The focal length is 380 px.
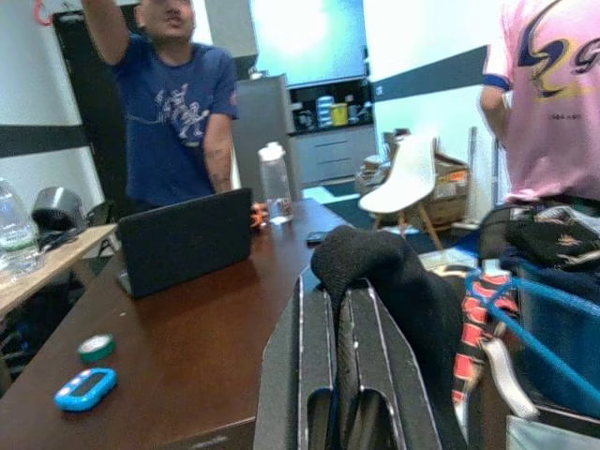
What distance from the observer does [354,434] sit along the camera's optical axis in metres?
0.066

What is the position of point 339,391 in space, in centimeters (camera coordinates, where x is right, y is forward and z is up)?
(0.7, 7.0, -3.1)

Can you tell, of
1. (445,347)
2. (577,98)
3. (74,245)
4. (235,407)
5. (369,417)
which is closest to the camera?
(369,417)

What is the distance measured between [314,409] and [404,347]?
22mm

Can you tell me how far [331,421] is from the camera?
0.067 metres

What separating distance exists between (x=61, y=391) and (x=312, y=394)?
1.621ft

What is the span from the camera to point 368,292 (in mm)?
87

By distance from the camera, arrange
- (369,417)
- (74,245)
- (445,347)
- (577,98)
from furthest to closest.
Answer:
1. (74,245)
2. (577,98)
3. (445,347)
4. (369,417)

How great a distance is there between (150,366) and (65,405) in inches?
4.00

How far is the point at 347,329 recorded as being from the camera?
0.257 ft

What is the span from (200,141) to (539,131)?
0.876 m

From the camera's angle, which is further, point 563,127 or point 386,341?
point 563,127

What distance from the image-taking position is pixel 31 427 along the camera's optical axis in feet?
1.370

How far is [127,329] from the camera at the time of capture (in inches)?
23.85

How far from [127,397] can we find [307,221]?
679 millimetres

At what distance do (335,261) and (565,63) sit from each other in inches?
39.64

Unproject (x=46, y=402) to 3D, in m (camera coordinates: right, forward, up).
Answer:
(-0.308, 0.453, -0.213)

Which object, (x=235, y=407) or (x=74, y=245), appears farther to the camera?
(x=74, y=245)

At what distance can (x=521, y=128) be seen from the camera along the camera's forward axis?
920 mm

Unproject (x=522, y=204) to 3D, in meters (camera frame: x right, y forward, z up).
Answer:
(0.529, 0.914, 0.049)

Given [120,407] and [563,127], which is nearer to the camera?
[120,407]

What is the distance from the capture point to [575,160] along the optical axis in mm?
858

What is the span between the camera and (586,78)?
817 mm
